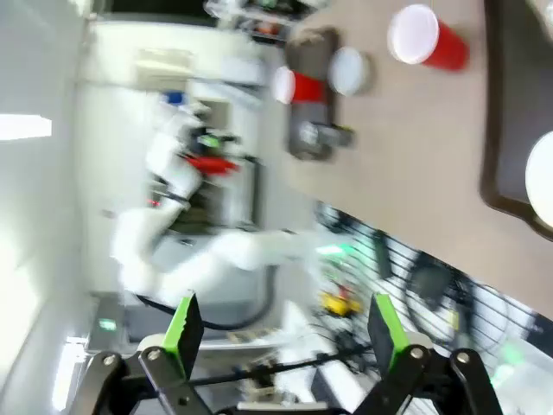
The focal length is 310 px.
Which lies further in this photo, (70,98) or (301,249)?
(70,98)

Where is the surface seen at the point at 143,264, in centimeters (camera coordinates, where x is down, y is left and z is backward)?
(15.8, 41.6, -91.1)

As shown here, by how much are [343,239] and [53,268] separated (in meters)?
2.806

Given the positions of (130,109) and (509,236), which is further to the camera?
(130,109)

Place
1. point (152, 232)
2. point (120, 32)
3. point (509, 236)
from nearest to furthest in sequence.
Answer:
point (509, 236) < point (152, 232) < point (120, 32)

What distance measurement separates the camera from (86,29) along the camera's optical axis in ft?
10.967

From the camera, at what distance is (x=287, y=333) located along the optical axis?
1232 millimetres

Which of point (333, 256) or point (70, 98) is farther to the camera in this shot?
point (70, 98)

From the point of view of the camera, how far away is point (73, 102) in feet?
10.721

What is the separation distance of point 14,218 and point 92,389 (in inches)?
103.55

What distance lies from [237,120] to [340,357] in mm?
4087

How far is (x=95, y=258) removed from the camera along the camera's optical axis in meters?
3.757

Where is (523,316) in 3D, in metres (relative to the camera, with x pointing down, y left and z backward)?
(0.196, -0.470, -0.442)

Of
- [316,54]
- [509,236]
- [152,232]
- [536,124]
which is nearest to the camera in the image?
[536,124]

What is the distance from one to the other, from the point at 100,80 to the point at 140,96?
2.100 feet

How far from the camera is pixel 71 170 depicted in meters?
3.235

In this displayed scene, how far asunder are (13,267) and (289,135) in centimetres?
220.3

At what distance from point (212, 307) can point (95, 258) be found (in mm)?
1770

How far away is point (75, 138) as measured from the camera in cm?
341.7

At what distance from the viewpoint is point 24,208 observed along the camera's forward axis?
201.5cm

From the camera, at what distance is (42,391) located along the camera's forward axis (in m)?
1.645

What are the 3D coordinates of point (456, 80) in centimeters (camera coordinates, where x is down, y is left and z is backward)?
(-22.4, -30.4, -43.7)

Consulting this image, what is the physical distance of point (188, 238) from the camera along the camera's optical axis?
403.2cm
